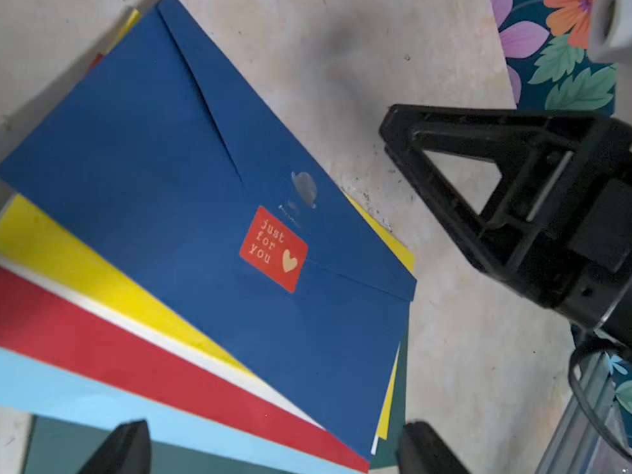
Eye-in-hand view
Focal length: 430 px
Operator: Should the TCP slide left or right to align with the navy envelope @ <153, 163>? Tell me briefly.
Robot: Measured against the claw, the navy envelope @ <153, 163> lies left.
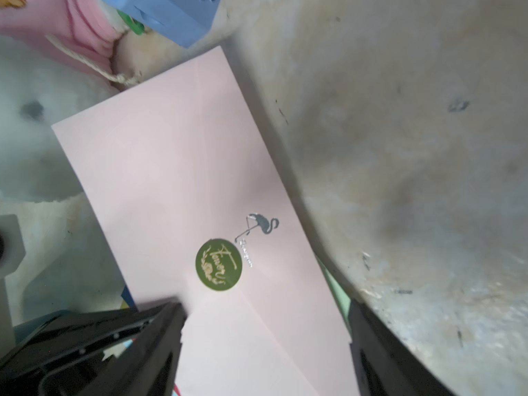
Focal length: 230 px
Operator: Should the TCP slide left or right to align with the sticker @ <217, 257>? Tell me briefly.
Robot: Measured against the claw, the sticker @ <217, 257> lies left.
